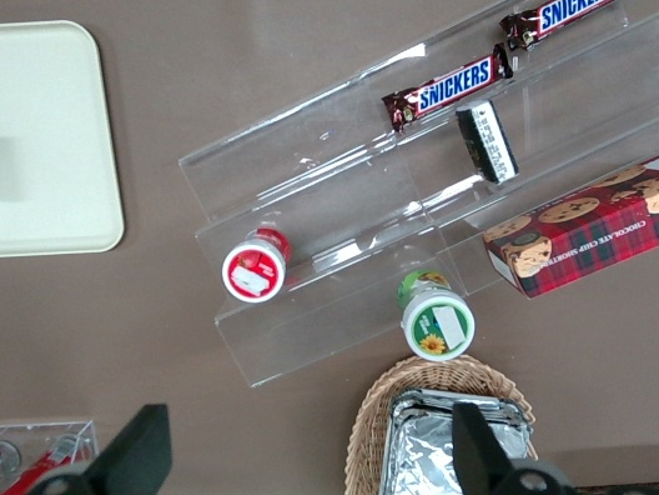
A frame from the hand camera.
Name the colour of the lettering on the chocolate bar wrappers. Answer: Blue
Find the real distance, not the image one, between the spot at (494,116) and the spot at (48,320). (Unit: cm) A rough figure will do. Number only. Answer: 57
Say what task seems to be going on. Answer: Picking or arranging packaged items
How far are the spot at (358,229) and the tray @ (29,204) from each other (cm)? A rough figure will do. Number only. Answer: 39
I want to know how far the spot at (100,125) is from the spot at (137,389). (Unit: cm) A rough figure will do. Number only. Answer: 33
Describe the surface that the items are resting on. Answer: The items are on a plain, smooth brownish-grey surface.
